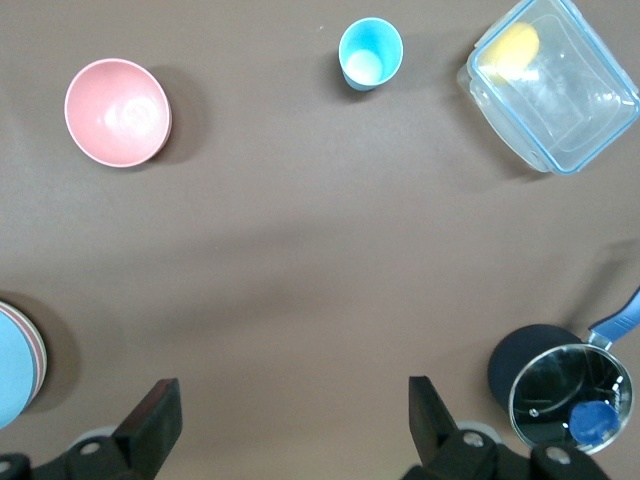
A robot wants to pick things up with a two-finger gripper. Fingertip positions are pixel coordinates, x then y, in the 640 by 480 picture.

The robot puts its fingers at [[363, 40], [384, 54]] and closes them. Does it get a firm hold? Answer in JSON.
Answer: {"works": false, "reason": "too_narrow"}

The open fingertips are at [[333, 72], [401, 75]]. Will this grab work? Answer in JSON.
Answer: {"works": true}

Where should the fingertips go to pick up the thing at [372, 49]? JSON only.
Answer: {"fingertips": [[335, 53], [396, 76]]}

